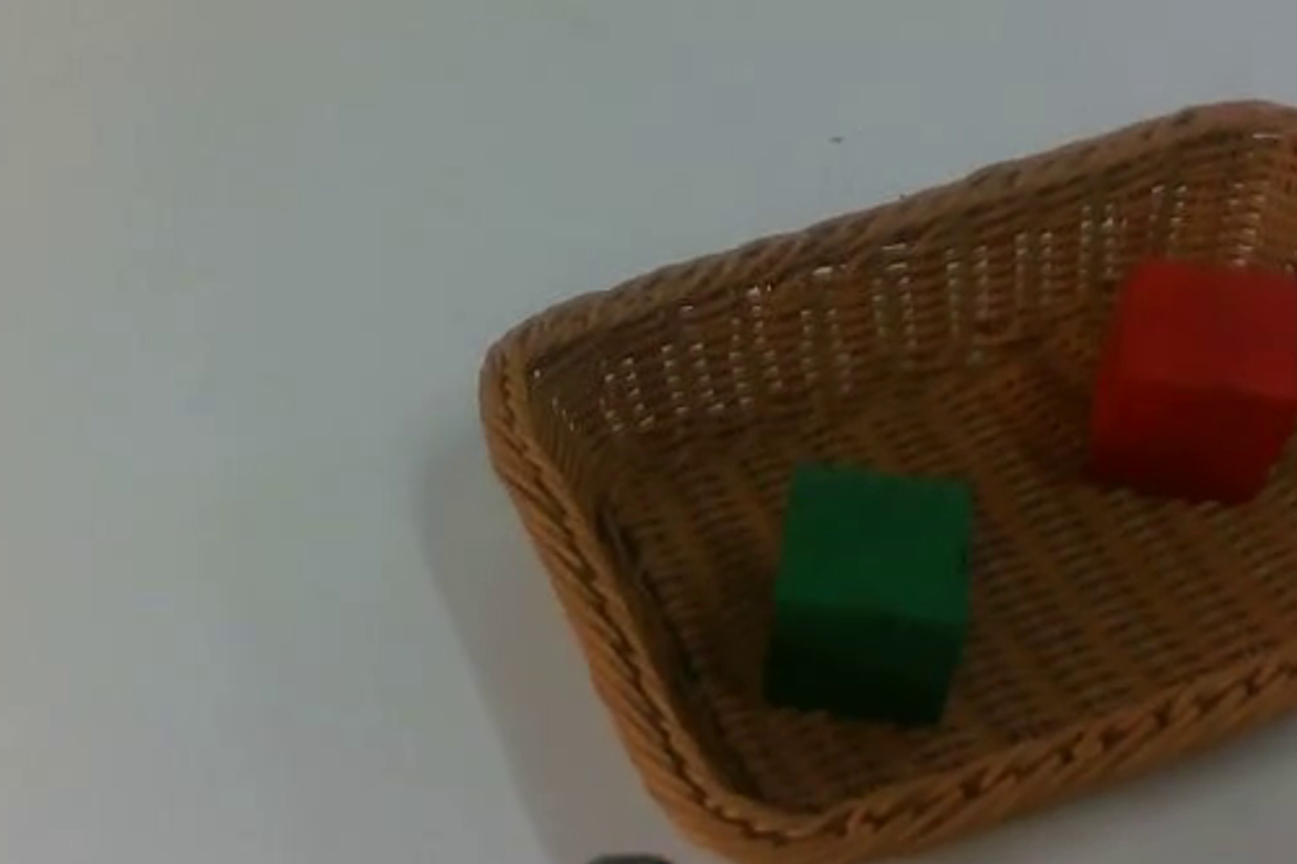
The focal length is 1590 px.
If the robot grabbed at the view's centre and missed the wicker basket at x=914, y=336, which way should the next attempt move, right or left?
Right
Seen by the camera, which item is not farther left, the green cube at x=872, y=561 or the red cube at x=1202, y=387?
The red cube
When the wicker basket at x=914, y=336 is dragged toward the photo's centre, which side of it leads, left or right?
Left
